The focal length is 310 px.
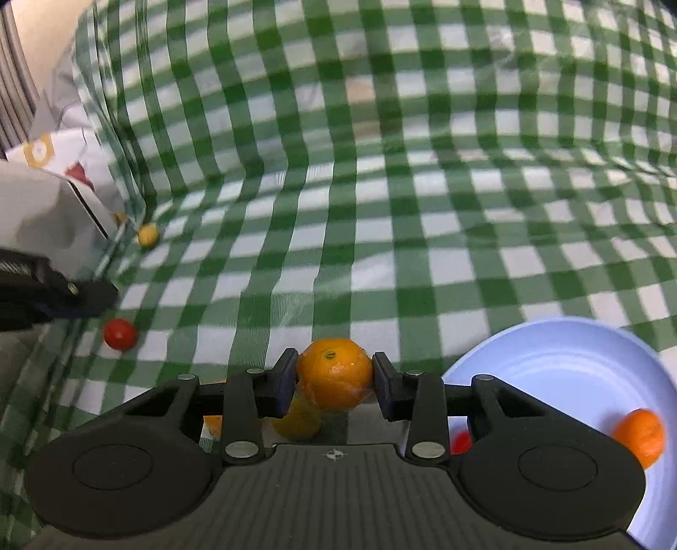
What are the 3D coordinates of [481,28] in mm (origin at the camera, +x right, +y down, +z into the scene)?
(172, -297, 250)

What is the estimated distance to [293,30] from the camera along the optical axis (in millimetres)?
275

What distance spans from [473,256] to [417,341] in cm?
8.8

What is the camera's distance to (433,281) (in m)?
0.225

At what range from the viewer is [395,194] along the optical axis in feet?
0.991

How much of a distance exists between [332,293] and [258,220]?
139 millimetres

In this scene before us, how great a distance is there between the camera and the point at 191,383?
3.34 inches

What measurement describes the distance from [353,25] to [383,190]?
202 mm

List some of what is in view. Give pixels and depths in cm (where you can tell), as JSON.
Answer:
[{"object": "red fruit", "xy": [460, 442]}, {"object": "orange", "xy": [334, 374], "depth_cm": 12.2}, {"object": "blue plate", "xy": [563, 359], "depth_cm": 15.4}]

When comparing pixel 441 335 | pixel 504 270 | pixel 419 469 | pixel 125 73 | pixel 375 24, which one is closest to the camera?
pixel 419 469

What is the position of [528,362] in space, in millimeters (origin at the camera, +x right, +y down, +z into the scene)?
(117, 48, 161)

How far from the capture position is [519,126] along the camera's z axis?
318 millimetres

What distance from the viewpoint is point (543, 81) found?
27.0cm

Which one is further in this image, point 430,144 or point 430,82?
point 430,144

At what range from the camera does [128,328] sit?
0.777 feet

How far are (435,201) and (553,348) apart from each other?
18.0cm

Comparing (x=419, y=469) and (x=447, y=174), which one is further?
(x=447, y=174)

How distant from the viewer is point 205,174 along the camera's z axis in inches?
15.63
